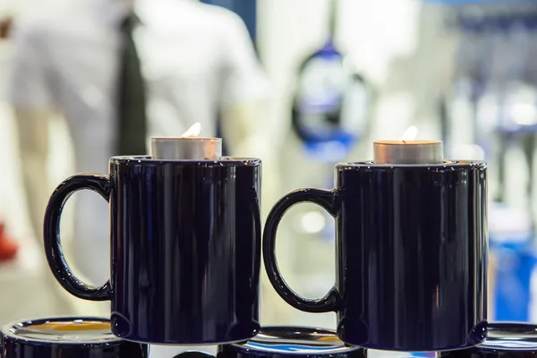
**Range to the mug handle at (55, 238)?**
76.1 centimetres.

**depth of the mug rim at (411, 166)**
69.9 centimetres.

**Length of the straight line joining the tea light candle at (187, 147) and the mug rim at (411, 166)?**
12.2 centimetres.

